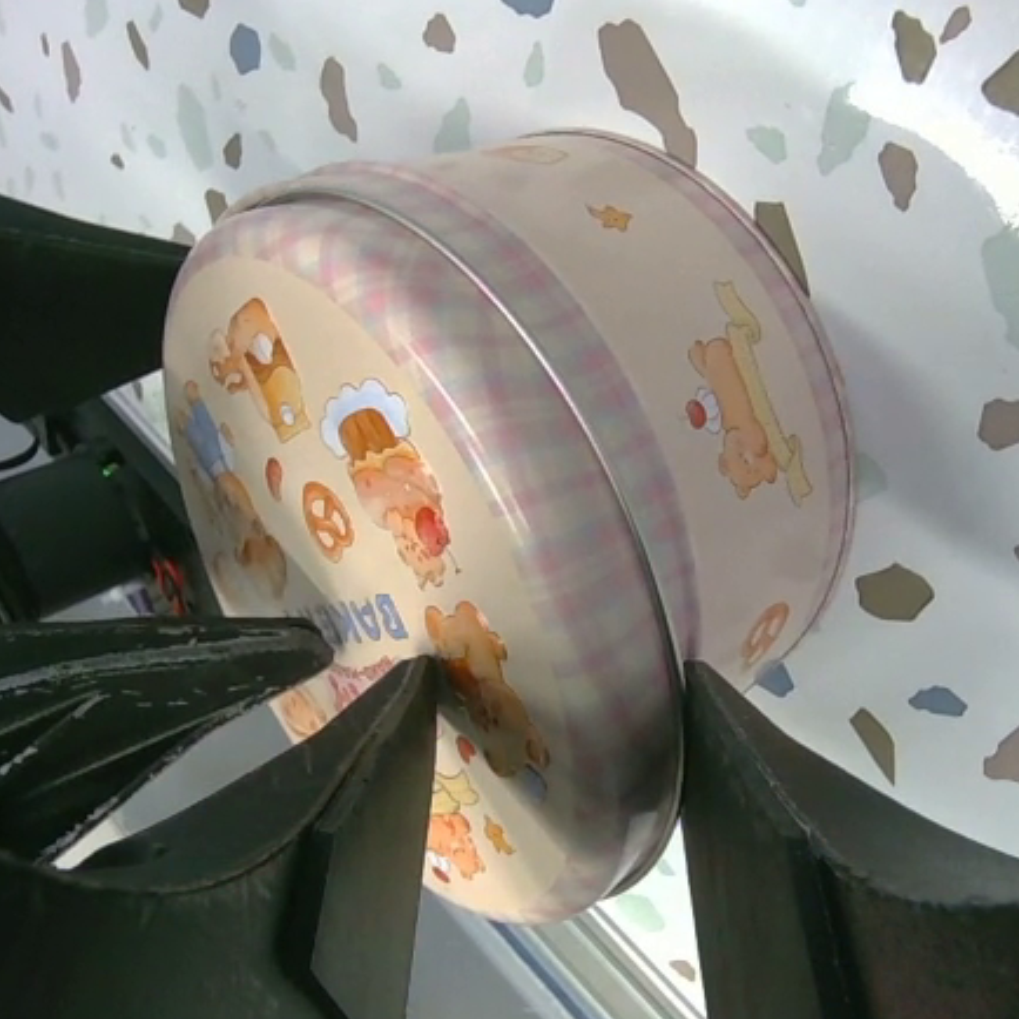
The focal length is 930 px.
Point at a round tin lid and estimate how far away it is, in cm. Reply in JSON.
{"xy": [395, 484], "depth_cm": 13.0}
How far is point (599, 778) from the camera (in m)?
0.13
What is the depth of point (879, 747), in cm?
20.0
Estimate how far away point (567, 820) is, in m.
0.14
